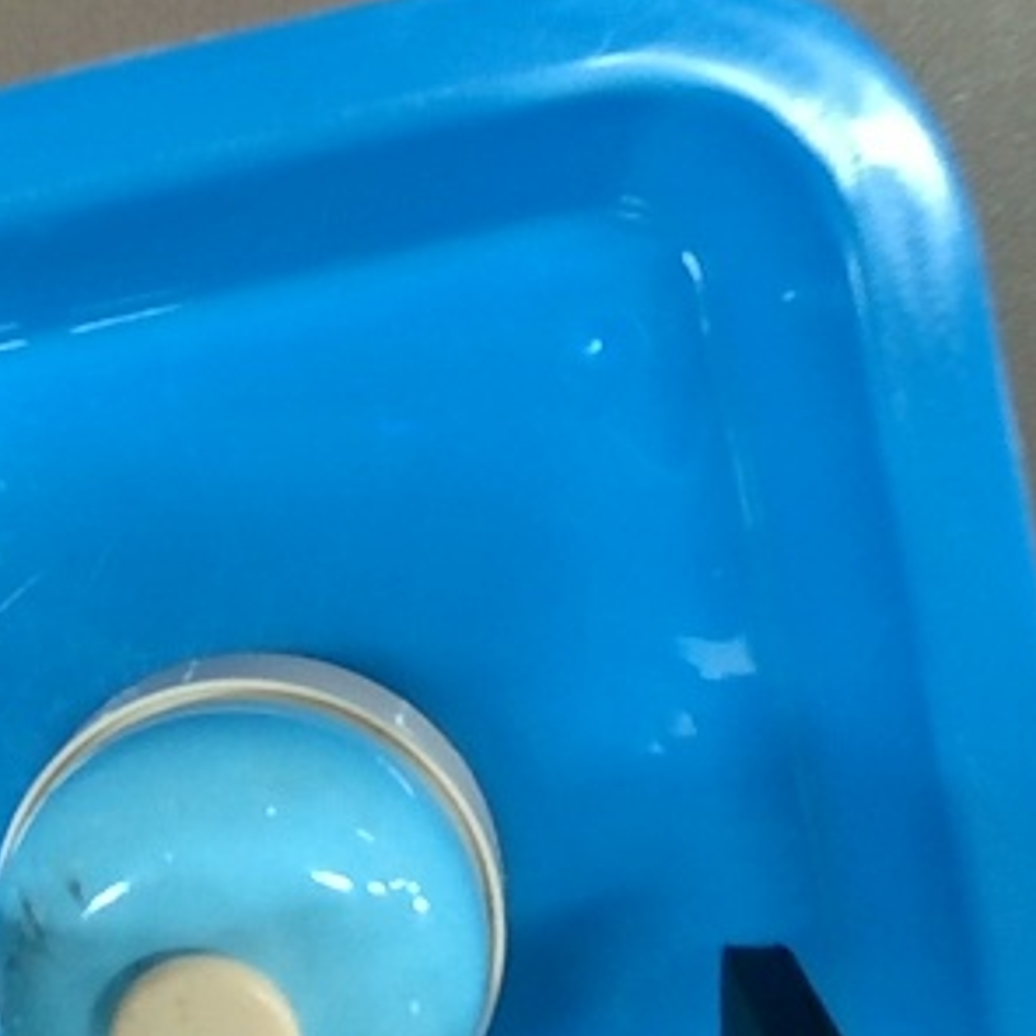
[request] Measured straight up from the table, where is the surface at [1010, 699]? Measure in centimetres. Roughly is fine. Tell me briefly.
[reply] It's 3 cm up.
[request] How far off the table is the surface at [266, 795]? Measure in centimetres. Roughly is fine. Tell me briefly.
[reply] Its height is 3 cm.
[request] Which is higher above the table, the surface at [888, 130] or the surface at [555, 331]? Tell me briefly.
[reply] It's the surface at [888, 130].
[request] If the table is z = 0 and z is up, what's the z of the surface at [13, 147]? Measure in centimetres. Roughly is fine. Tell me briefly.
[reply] Its height is 3 cm.
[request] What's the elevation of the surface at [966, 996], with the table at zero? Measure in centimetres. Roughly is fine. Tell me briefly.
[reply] Its height is 3 cm.
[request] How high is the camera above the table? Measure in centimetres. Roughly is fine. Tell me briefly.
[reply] It's 18 cm up.
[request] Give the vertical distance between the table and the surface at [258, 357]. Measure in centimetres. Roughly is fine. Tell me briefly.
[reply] It's 0 cm up.
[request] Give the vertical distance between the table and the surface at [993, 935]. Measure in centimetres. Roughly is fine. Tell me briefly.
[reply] It's 3 cm up.
